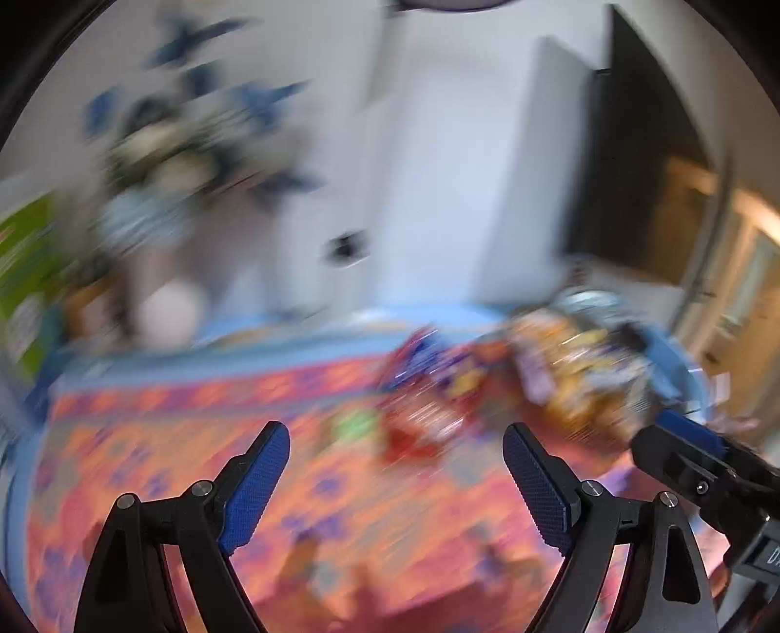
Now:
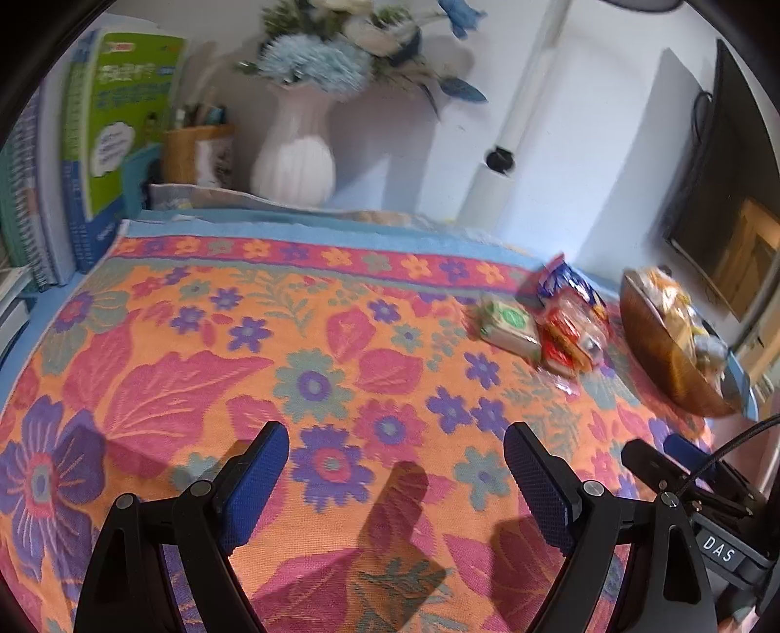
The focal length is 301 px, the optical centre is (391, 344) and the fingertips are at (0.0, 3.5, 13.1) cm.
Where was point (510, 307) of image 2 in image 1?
[363, 408]
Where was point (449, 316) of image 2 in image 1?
[309, 431]
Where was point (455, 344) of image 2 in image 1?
[311, 461]
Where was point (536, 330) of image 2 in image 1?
[383, 431]
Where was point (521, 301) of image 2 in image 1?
[378, 394]
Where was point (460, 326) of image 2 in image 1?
[317, 439]
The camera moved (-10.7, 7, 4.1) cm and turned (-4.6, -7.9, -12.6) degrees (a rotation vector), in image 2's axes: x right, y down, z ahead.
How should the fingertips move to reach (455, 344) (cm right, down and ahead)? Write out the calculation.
Same point in image 1: (311, 461)
Lens distortion: too large to triangulate
Depth ≈ 22.1 cm
Right of the camera = (x - centre x) × depth / focal length = (455 - 391) × 22.1 / 301 = 4.7 cm
Down from the camera = (y - centre y) × depth / focal length = (344 - 344) × 22.1 / 301 = 0.0 cm
From the fingertips = (right, down, depth) - fingertips = (4.7, 0.0, 22.1) - (0.0, 3.5, 13.1) = (4.7, -3.5, 9.0) cm
Between the fingers? no
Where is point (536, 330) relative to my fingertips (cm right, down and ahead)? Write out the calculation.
Same point in image 1: (383, 431)
Lens distortion: too large to triangulate
Depth ≈ 23.4 cm
Right of the camera ≈ 12.3 cm
Down from the camera ≈ -1.2 cm
From the fingertips = (right, down, depth) - fingertips = (12.3, -1.2, 23.4) - (0.0, 3.5, 13.1) = (12.3, -4.7, 10.3) cm
Between the fingers? no
